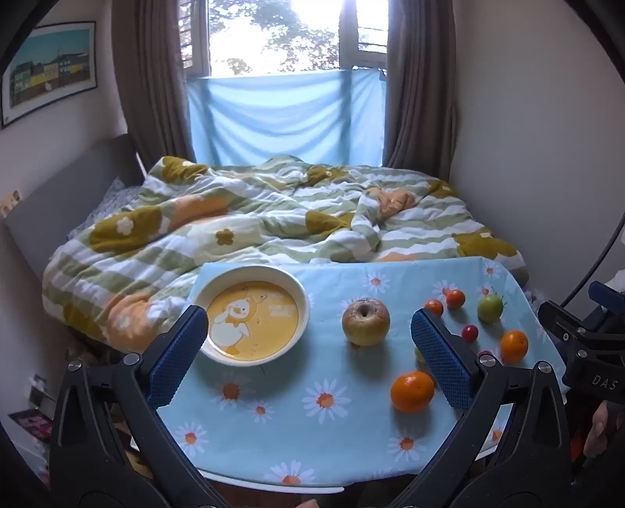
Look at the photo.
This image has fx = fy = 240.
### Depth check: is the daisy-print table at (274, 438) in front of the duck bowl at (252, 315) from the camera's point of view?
Yes

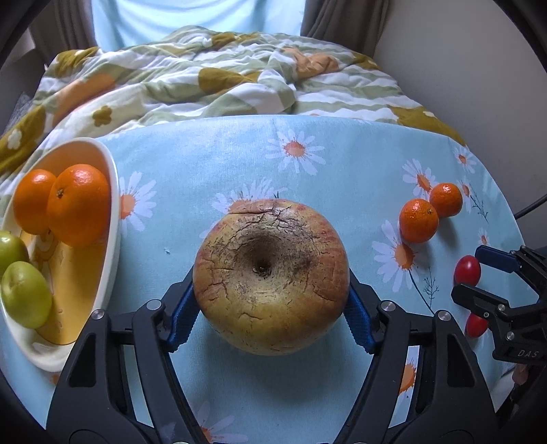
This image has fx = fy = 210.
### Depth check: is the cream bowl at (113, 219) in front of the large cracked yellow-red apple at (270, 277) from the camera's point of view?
No

